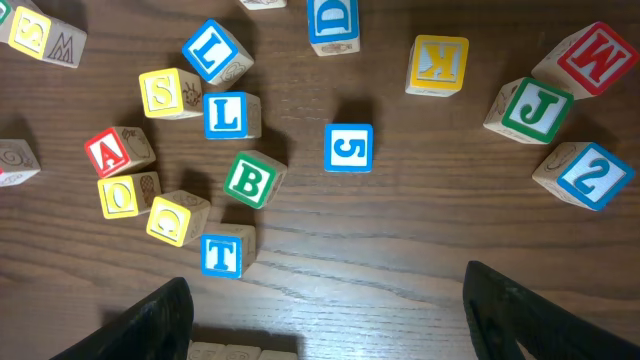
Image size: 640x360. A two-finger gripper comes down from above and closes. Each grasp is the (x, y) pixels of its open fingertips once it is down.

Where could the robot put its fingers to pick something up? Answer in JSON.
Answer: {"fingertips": [[390, 67], [473, 75]]}

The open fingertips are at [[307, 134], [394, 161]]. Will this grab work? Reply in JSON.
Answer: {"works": true}

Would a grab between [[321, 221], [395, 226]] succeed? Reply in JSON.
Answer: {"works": false, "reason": "misses"}

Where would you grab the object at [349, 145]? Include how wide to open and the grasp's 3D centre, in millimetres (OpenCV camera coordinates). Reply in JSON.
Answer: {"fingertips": [[313, 146], [389, 148]], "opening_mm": 52, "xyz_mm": [24, -22, 226]}

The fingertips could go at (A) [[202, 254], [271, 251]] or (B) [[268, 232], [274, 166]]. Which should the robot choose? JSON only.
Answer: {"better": "A", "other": "slips"}

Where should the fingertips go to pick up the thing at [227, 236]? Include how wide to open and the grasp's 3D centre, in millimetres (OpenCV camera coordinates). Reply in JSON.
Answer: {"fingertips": [[226, 201], [242, 287]], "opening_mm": 69, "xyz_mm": [-63, 51, 249]}

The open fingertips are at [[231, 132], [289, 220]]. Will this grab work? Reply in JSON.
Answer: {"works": false, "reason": "blocked"}

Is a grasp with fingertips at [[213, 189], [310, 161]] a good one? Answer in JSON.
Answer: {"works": true}

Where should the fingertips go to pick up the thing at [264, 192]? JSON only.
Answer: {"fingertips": [[230, 160], [293, 192]]}

